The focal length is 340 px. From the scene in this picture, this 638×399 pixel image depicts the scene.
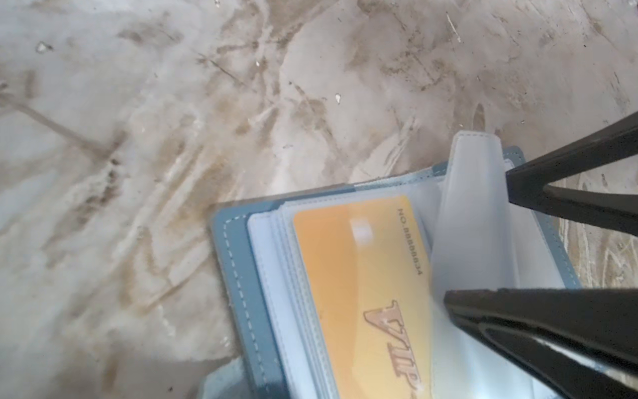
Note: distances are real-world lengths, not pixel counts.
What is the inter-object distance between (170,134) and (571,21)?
0.343 metres

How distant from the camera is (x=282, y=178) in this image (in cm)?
12.0

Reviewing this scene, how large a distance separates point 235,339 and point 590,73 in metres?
0.333

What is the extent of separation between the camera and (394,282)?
118 mm

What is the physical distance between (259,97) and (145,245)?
0.212 ft

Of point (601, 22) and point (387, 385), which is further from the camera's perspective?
point (601, 22)

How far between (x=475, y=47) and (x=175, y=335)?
219mm

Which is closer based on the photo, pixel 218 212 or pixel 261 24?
pixel 218 212

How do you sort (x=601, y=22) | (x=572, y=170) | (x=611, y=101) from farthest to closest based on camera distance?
(x=601, y=22)
(x=611, y=101)
(x=572, y=170)

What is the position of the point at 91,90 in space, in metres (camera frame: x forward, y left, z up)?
(0.098, 0.067, 0.030)

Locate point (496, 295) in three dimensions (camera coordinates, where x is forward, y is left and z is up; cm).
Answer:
(10.3, -5.2, -2.7)

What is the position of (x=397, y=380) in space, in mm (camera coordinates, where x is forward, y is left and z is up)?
(107, -25, -55)

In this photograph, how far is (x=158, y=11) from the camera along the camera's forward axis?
0.118 meters

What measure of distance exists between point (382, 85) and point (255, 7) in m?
0.063

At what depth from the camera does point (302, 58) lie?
14.4 centimetres

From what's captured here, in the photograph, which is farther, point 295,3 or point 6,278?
point 295,3

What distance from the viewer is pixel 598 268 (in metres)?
0.205

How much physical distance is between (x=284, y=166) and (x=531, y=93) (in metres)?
0.192

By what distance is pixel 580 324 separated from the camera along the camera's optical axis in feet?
0.264

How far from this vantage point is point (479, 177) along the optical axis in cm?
14.6

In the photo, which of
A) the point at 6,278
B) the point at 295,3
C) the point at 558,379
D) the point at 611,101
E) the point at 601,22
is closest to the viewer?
the point at 6,278

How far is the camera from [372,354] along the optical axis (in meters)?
0.106

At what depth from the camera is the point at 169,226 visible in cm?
9.6
